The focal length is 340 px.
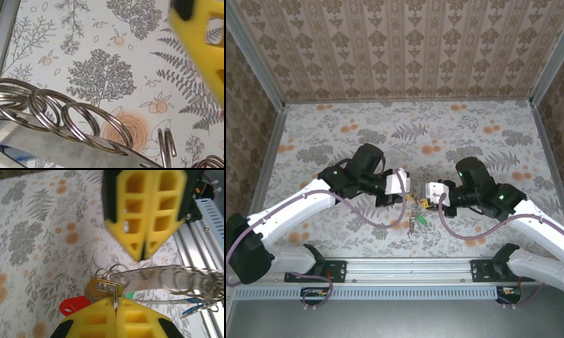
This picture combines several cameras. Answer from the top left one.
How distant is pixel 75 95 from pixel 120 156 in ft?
0.670

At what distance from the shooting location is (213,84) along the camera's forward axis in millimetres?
98

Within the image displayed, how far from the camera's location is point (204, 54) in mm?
94

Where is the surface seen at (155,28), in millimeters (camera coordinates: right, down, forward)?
(46, -59, 357)

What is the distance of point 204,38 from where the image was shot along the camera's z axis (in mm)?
92

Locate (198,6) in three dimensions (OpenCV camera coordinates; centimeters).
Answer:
(2.3, -2.0, 8.7)

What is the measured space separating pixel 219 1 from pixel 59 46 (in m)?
0.265

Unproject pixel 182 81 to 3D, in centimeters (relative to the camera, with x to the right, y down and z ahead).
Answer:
(6.9, -0.2, 33.0)

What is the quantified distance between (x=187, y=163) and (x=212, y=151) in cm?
2.6

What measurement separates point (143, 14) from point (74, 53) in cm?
8.6

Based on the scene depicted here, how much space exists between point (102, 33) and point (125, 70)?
0.047 meters

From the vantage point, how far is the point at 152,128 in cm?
30.7

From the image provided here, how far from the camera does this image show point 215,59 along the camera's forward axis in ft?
0.309

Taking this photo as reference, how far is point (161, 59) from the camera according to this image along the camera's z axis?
33.9 cm

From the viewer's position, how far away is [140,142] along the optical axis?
0.986 ft

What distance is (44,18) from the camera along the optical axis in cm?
35.2

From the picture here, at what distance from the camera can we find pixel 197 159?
0.296 m
